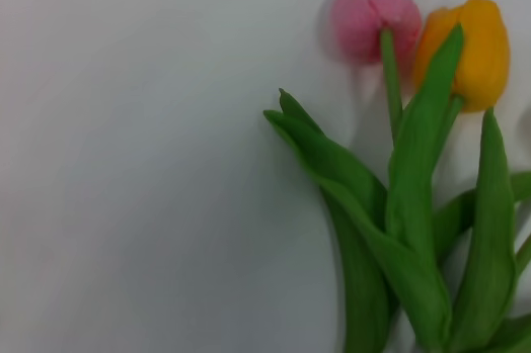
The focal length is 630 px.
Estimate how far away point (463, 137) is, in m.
0.24
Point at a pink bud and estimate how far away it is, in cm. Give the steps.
Pixel: (373, 3)
Edge pixels: (332, 24), (418, 11)
Size in the image = sqrt((418 - 332)^2 + (24 - 11)^2) = 87 px
Physical size ≈ 3.3 cm
Distance = focal length * physical size / size in the image = 630 * 3.3 / 87 = 23.9 cm
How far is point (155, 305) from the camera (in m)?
0.23
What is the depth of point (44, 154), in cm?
24.6
